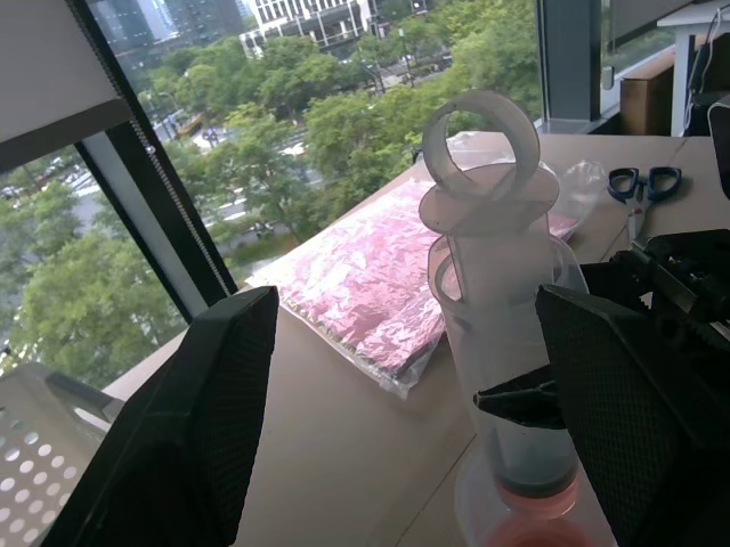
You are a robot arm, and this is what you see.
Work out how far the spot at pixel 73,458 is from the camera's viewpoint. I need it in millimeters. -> 362 mm.
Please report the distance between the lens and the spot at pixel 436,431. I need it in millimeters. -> 342 mm.
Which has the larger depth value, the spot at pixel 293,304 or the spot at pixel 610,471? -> The spot at pixel 293,304.
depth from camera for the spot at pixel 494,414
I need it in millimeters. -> 167 mm.
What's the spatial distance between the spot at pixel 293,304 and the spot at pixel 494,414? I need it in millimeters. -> 353 mm.
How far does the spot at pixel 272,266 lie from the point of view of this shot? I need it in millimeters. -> 583 mm.
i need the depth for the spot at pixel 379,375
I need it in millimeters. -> 383 mm.
